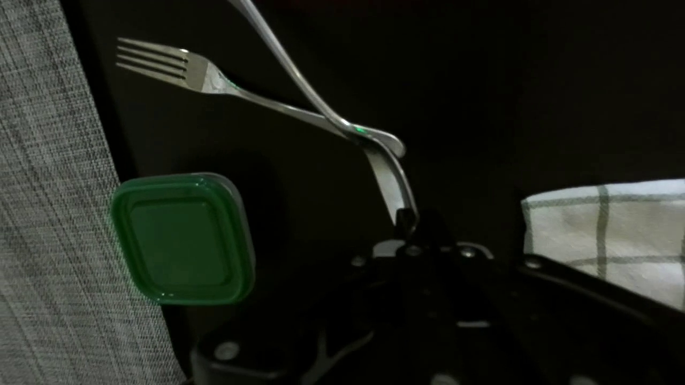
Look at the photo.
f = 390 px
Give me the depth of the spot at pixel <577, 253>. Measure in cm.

21.6 cm.

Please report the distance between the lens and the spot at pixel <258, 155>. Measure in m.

0.256 m.

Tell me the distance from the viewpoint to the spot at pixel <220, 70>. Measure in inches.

9.5 in.

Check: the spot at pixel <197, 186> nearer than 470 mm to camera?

Yes.

